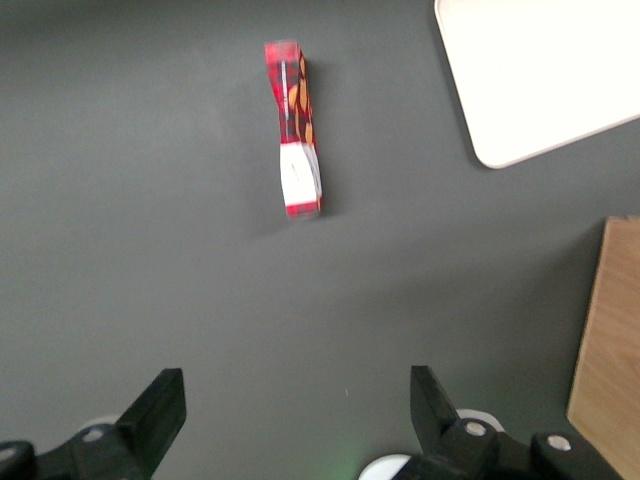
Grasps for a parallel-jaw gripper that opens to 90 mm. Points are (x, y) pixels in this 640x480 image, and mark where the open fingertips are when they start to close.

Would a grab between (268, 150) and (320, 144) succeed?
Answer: Yes

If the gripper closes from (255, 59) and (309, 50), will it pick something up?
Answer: No

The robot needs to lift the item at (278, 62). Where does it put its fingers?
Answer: [[268, 138], [317, 128]]

